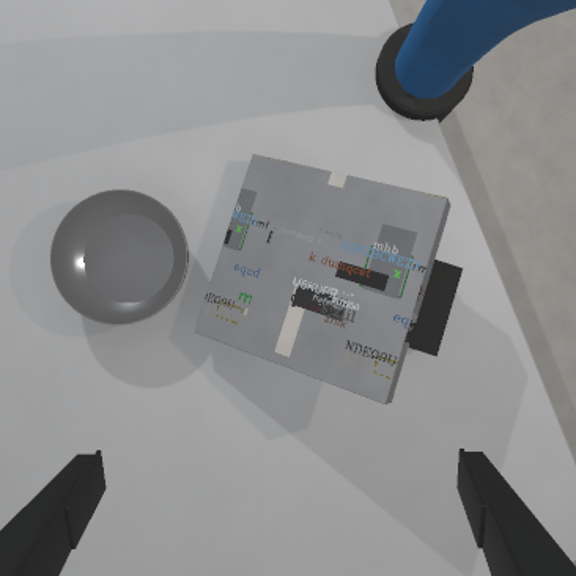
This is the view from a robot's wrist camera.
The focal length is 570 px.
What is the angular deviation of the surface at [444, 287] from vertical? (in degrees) 90 degrees
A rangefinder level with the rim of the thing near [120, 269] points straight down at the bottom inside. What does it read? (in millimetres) 30 mm
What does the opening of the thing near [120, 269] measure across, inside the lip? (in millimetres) 115 mm
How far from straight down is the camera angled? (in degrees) 0 degrees
